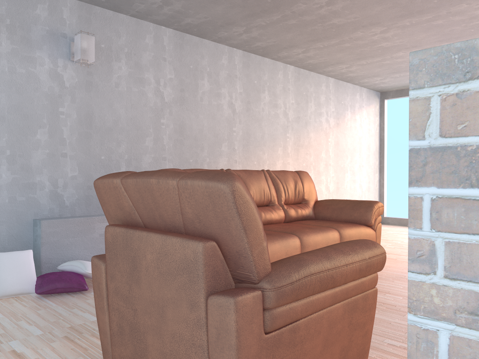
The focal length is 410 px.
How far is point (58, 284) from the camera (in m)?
3.172
